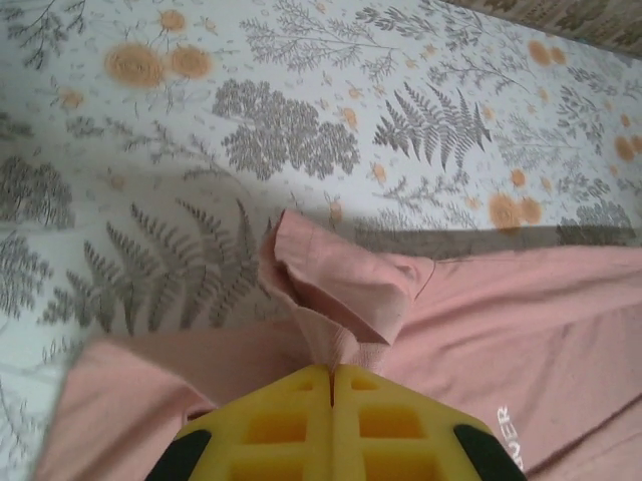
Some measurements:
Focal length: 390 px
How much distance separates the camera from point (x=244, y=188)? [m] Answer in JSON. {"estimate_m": 0.300}
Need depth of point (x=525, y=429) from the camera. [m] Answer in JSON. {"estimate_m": 0.343}
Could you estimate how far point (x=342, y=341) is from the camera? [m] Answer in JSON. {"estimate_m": 0.098}
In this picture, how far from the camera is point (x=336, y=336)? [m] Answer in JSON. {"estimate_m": 0.099}
